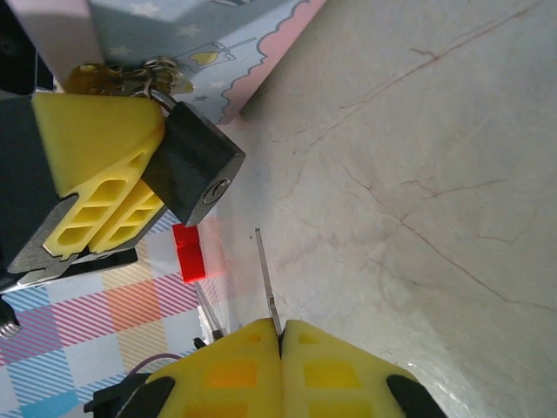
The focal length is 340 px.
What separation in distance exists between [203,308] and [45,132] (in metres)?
0.57

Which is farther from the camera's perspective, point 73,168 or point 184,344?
point 184,344

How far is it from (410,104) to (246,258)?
0.624ft

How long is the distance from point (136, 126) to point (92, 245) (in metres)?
0.06

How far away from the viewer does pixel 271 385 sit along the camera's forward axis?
6.2 centimetres

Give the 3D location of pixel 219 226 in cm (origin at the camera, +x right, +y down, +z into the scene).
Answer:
(-5.2, 1.6, 32.3)

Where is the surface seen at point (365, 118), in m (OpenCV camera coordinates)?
(0.026, -0.026, 0.096)

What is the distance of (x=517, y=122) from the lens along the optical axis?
5.8cm

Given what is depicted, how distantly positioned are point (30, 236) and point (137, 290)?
23.46 inches

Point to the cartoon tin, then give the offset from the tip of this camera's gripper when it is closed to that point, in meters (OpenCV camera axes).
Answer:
[236,36], offset (-0.014, -0.090, 0.015)

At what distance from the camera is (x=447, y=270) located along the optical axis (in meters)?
0.08

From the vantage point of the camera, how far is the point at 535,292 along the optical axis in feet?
0.20

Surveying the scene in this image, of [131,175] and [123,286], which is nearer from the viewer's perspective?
[131,175]

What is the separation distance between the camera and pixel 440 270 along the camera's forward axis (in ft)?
0.27

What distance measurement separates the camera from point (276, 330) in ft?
0.27

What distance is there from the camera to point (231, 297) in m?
0.34

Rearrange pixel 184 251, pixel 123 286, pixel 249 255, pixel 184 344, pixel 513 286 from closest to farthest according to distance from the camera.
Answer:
pixel 513 286 → pixel 249 255 → pixel 184 251 → pixel 123 286 → pixel 184 344

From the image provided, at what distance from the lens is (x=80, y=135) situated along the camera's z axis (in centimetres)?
10.2
